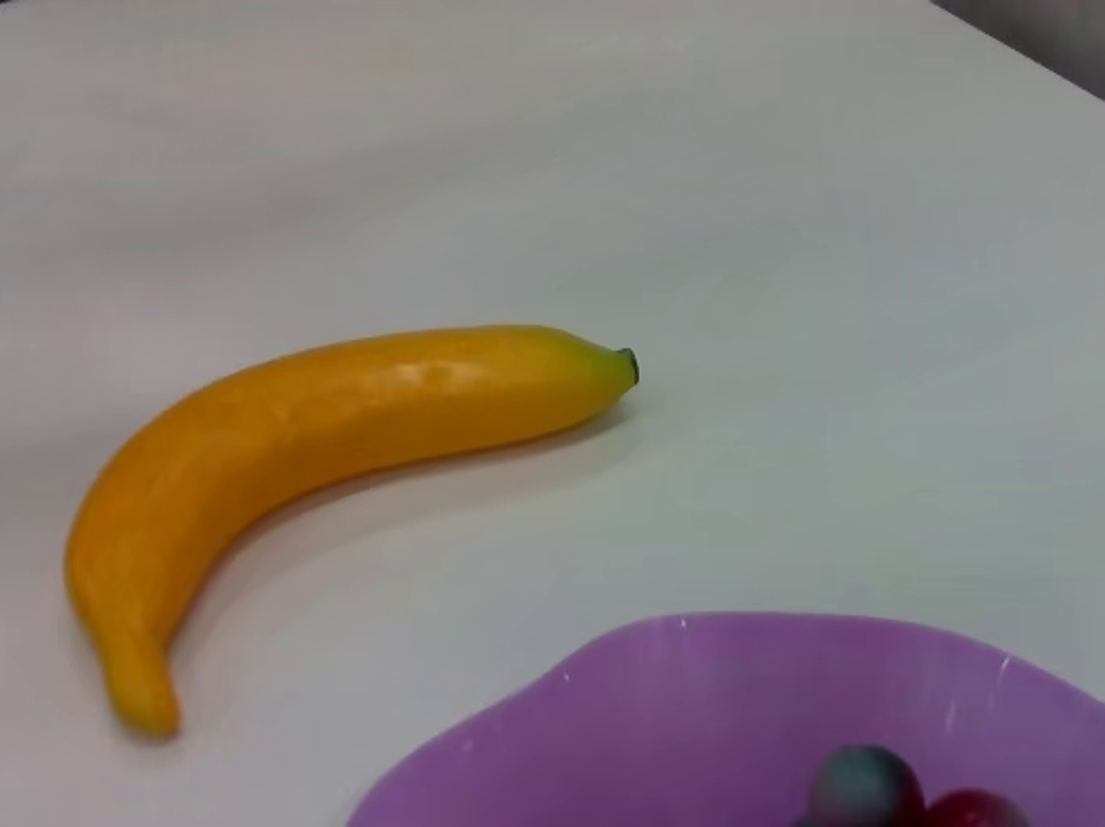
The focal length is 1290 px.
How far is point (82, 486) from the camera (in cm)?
40.0
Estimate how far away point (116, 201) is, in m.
0.51
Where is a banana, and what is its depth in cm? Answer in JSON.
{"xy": [293, 426], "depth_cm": 38.1}
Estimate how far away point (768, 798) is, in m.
0.31
